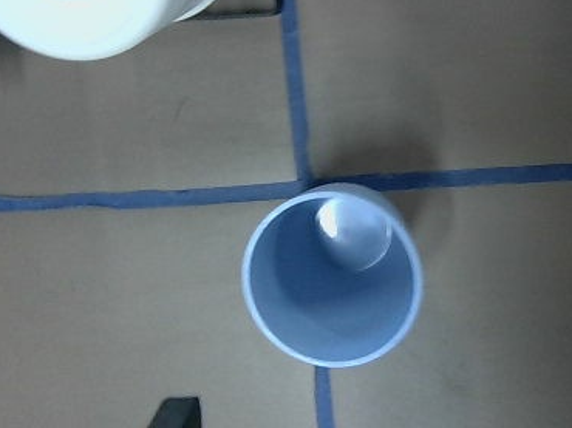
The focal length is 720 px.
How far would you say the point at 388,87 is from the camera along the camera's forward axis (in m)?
0.364

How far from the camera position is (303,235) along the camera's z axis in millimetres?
376

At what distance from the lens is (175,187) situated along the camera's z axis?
392 millimetres

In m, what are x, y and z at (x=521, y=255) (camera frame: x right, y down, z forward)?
(0.124, 0.022, 0.369)

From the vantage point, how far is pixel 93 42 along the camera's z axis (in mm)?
253

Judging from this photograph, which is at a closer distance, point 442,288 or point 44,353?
point 442,288

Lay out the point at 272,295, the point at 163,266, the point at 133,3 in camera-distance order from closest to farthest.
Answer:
the point at 133,3
the point at 272,295
the point at 163,266

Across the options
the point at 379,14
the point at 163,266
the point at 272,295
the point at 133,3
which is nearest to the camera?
the point at 133,3

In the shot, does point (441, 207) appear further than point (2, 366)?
No

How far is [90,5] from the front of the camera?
0.803 ft

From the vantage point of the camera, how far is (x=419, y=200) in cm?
37.2

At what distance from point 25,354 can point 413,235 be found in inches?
8.85

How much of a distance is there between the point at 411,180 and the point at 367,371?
4.24 inches

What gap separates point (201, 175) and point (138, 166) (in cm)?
3.5

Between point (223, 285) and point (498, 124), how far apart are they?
17.0 centimetres

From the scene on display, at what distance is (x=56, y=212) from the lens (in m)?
0.404

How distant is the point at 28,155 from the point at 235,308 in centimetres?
13.9

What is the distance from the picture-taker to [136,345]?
41.0 cm

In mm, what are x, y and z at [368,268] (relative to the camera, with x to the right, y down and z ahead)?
(44, 29, 382)

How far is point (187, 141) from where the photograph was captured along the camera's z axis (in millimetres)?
386

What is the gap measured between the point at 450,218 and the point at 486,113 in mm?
58

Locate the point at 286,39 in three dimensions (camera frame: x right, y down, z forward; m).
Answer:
(0.000, -0.091, 0.367)
